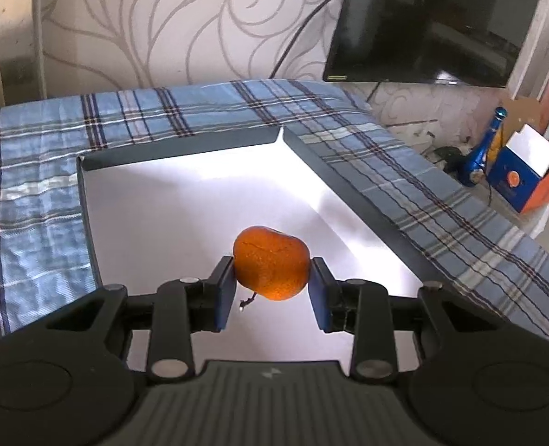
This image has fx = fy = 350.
distance camera the television at (436, 0)
No need to be exact. 21 inches
What's nearer the camera in this picture, the orange tangerine at (270, 263) or the white tray at (181, 190)? the orange tangerine
What's the camera depth reading for the point at (460, 41)? No need to be exact. 27 inches
please estimate depth for the point at (380, 242)
No need to be exact. 9 inches
What's the distance between the white tray at (181, 190) and the orange tangerine at (270, 263)? No need to be exact. 6 inches
